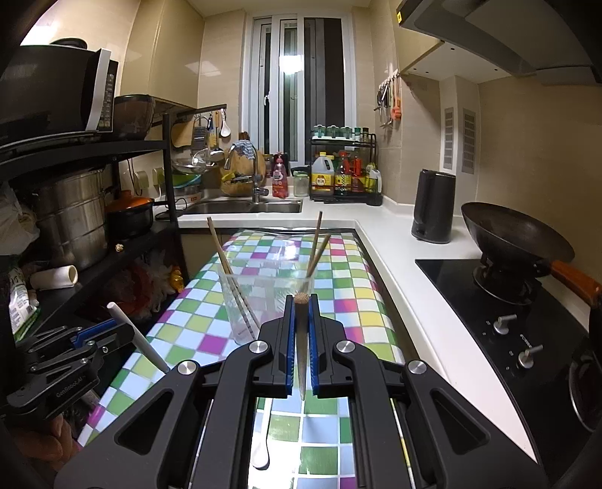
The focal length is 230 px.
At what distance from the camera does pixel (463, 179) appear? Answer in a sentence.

Pixel (463, 179) sits 81.9cm from the camera.

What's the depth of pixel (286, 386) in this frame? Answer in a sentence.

The camera sees pixel (286, 386) at a depth of 6.5cm.

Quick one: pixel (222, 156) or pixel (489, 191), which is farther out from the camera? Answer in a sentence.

In this photo, of pixel (489, 191) and pixel (222, 156), the more distant one is pixel (222, 156).

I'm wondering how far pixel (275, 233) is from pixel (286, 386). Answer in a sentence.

Measured point to point, pixel (286, 386) and pixel (275, 233) are 86.6cm apart.

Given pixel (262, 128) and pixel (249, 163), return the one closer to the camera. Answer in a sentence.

Of pixel (249, 163) and pixel (262, 128), the one nearer the lens is pixel (249, 163).

